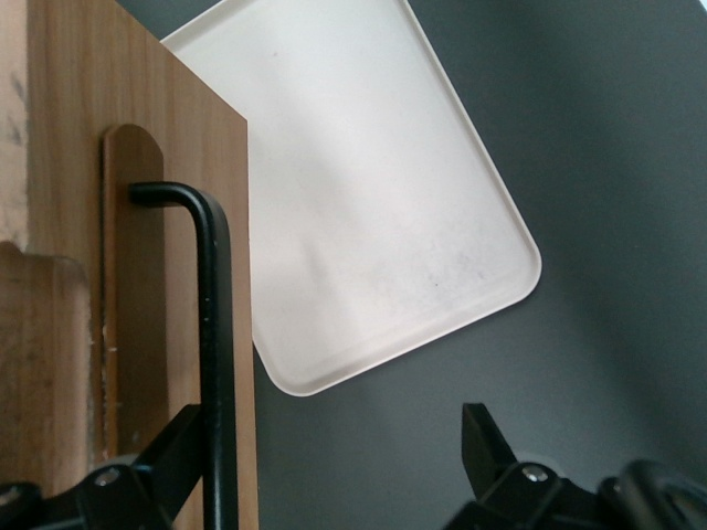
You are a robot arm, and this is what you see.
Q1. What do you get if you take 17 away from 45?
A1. Taking 17 away from 45 leaves 28.

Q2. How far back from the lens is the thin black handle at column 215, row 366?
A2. 0.13 m.

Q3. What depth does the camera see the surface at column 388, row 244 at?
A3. 0.40 m.

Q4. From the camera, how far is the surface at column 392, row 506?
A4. 0.39 m.

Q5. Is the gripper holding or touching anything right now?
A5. Possibly the black handle; it's hard to tell

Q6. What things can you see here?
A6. I can see a pale tray, a wooden piece with a black handle, a dark grey surface and parts of a black gripper.

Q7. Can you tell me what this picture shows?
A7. It shows a close view of a wooden piece with a black bar handle, next to a pale tray on a dark grey surface, with black gripper parts along the bottom edge.

